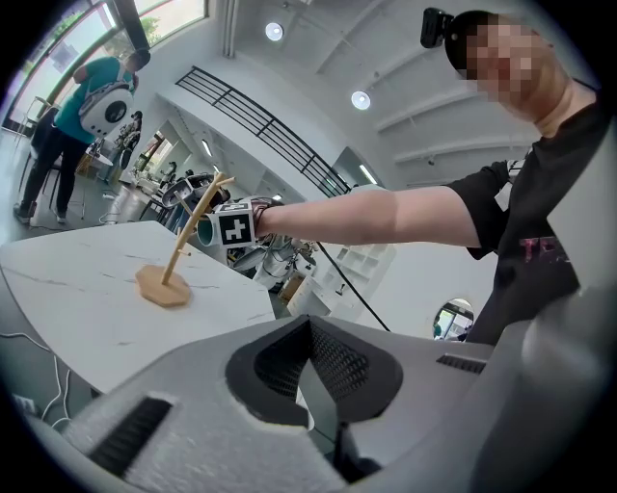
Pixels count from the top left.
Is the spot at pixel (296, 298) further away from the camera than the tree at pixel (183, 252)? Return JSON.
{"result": true}
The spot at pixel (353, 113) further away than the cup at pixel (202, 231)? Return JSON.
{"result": true}
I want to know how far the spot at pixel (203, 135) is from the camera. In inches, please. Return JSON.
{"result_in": 120.7}
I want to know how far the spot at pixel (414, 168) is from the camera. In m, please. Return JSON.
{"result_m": 4.243}
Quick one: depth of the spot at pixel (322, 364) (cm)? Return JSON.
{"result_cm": 7.9}
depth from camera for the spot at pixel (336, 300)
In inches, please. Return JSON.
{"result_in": 76.5}
